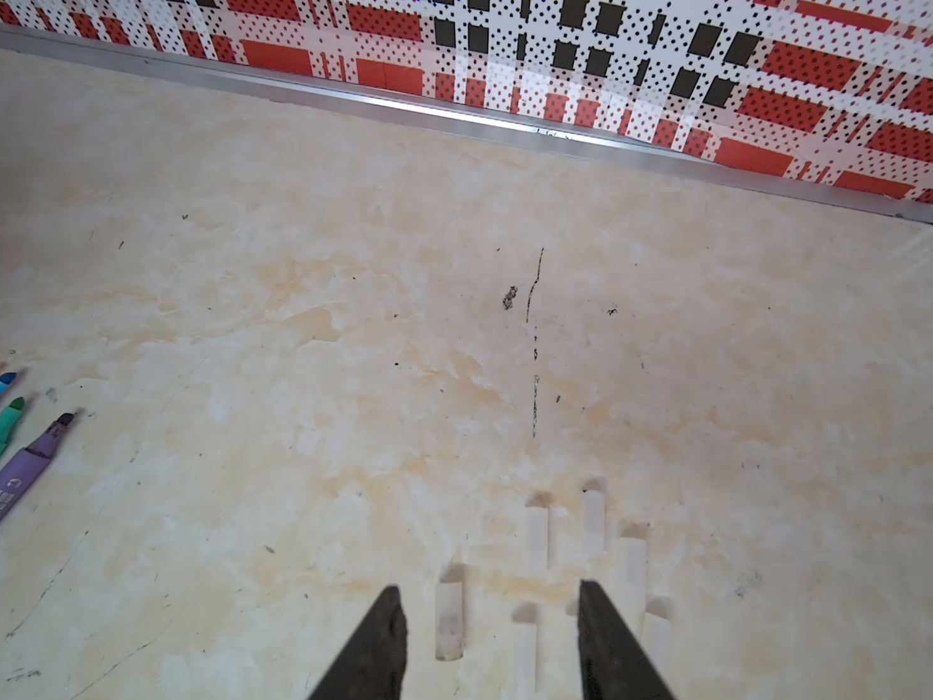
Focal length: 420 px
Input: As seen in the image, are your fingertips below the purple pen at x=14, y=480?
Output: yes
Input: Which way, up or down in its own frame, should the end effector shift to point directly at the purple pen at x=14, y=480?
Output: down
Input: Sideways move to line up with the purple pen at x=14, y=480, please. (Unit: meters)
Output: 0.290 left
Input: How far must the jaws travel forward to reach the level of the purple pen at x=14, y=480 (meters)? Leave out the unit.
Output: 0.137
